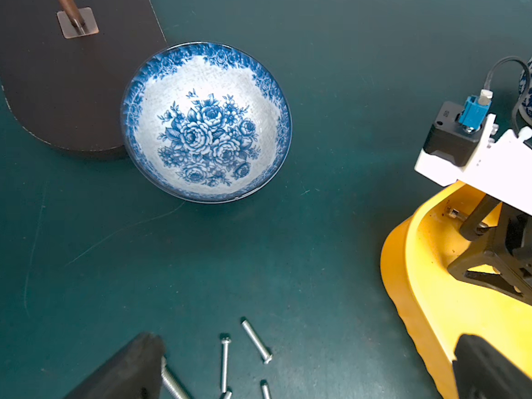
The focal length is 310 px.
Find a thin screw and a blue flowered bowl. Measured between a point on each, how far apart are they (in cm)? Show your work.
Thin screw: at (245, 323), depth ≈ 23.2 cm
Blue flowered bowl: at (205, 112), depth ≈ 26.0 cm
Difference in the image plane ≈ 16.0 cm
Depth difference = 26.0 - 23.2 = 2.8 cm
Straight-line distance = √(difference in the image plane² + depth difference²) = √(16.0² + 2.8²) = 16.2 cm
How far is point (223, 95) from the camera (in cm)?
26.1
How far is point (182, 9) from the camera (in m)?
0.30
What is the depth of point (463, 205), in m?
0.26
